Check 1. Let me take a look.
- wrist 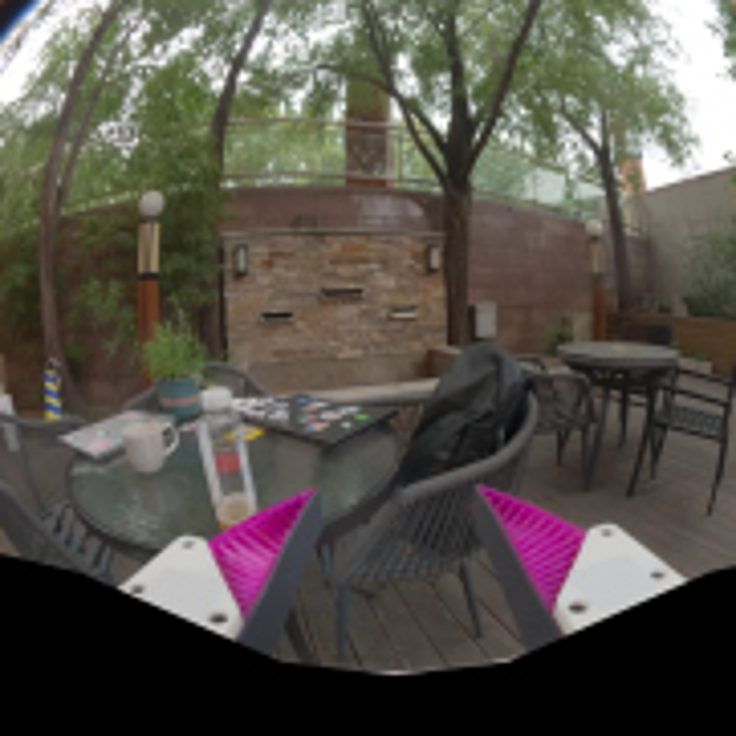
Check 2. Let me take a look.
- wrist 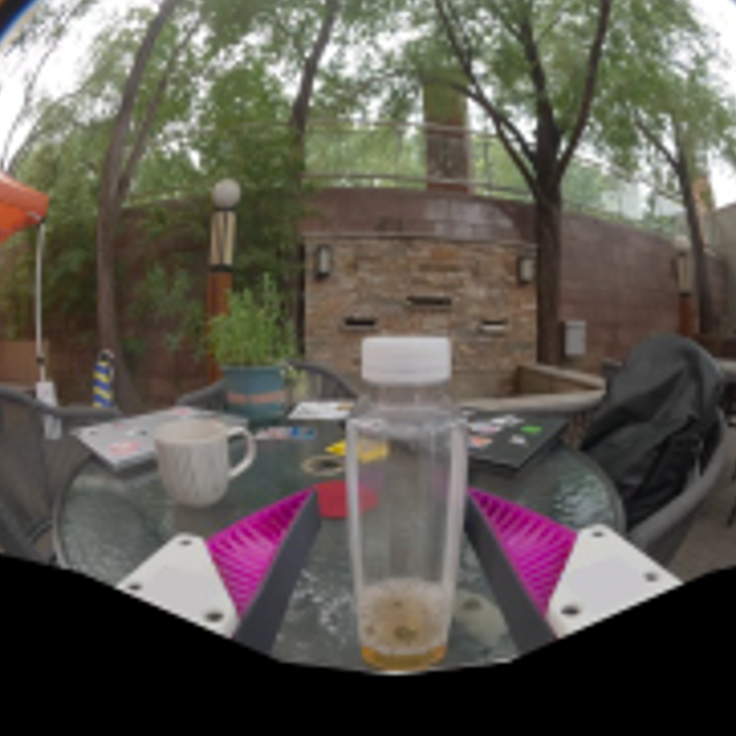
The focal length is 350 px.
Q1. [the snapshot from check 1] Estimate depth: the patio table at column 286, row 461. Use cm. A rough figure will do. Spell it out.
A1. sixty-five centimetres

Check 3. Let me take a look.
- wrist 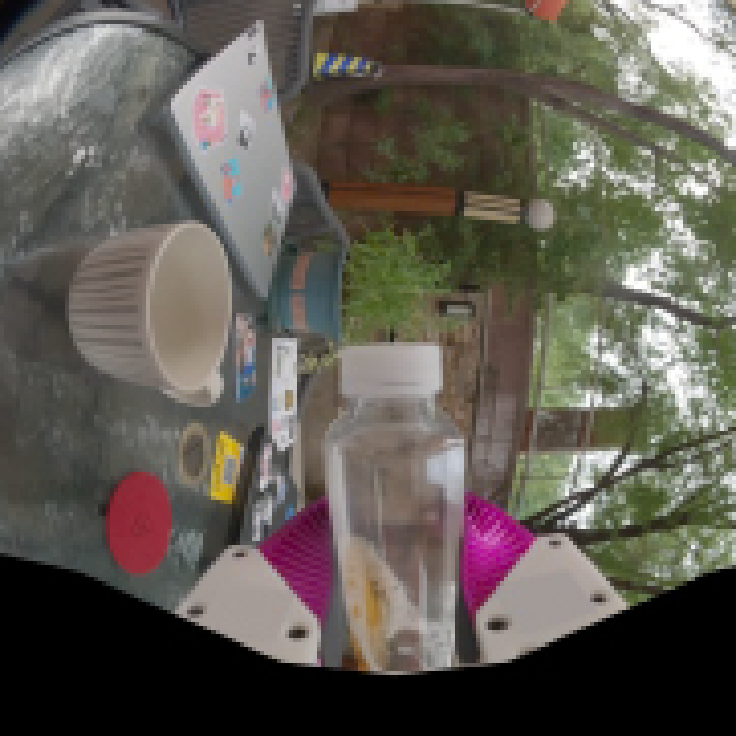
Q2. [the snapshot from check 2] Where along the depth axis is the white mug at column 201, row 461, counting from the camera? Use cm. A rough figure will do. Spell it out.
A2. thirty-four centimetres

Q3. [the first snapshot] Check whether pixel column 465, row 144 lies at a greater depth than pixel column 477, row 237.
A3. no

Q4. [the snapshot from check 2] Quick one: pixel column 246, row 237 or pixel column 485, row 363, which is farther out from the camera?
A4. pixel column 485, row 363

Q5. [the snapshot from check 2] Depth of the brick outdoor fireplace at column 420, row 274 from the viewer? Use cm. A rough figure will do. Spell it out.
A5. three hundred twenty-five centimetres

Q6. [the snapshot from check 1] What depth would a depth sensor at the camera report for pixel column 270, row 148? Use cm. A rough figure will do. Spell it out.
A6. two hundred ninety-eight centimetres

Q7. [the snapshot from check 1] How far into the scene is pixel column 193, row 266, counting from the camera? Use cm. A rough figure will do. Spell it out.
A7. two hundred seventy-three centimetres

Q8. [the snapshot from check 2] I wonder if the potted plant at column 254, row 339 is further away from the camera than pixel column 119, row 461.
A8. yes

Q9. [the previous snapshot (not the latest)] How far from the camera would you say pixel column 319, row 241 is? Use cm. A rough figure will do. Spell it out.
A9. three hundred ten centimetres

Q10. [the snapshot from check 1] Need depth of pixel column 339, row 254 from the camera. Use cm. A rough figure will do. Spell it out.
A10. three hundred forty-seven centimetres

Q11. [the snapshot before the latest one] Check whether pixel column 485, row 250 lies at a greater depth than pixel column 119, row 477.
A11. yes

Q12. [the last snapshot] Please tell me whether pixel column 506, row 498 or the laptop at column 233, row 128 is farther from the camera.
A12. pixel column 506, row 498

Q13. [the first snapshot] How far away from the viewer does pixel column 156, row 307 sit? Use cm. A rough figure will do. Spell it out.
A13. two hundred fifty-six centimetres

